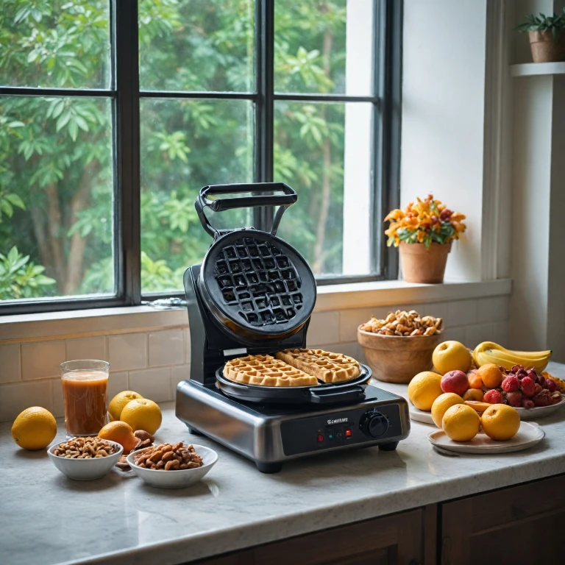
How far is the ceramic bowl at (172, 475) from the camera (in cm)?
161.9
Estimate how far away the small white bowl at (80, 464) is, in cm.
165.7
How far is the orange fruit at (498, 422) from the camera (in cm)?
186.7
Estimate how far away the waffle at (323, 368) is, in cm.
188.0
